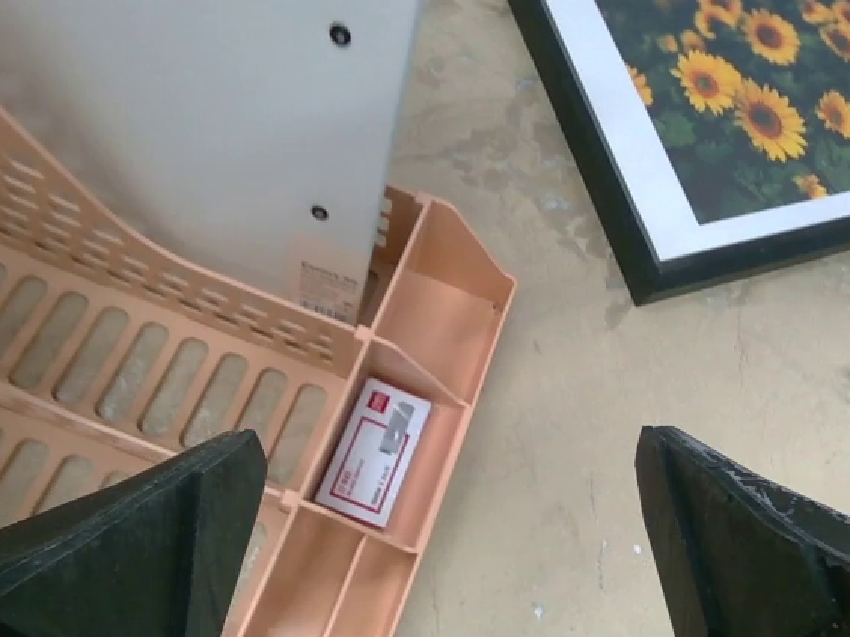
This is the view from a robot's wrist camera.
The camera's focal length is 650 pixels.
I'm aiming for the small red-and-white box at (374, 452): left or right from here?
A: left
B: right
A
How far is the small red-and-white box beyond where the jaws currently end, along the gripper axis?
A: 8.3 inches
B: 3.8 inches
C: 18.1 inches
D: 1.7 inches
B
